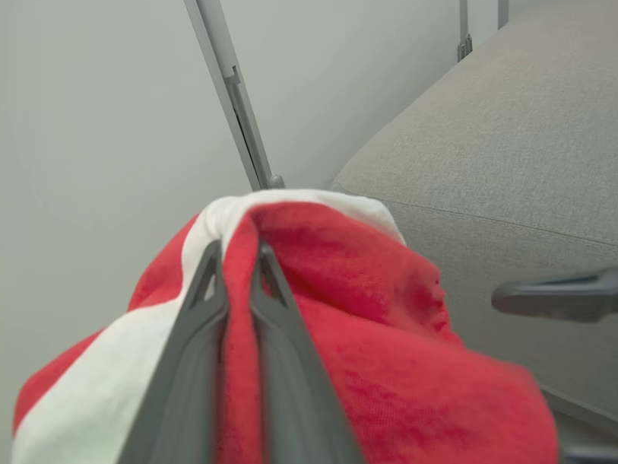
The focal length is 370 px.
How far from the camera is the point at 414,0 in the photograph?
115.3cm

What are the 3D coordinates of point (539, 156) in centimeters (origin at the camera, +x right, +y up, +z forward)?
(26.4, 8.8, 46.7)

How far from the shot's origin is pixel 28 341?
1.643 feet

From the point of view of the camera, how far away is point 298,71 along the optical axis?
0.84 metres

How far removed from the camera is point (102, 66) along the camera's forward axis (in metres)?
0.51

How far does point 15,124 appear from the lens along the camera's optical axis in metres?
0.43

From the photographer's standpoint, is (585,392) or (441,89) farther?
(441,89)

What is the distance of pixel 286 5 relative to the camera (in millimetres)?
771

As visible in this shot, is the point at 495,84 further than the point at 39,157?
Yes

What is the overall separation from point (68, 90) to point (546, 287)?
59.1cm

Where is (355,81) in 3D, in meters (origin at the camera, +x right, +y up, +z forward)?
(0.123, 0.406, 1.019)

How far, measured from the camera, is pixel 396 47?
1.14 meters

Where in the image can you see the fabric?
(369, 329)

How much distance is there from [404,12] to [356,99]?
32.8 cm

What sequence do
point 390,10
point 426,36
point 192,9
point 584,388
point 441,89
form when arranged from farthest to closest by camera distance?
point 426,36
point 390,10
point 441,89
point 192,9
point 584,388

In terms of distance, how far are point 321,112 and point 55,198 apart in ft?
2.14

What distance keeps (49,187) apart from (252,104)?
17.01 inches

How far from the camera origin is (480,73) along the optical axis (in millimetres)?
699
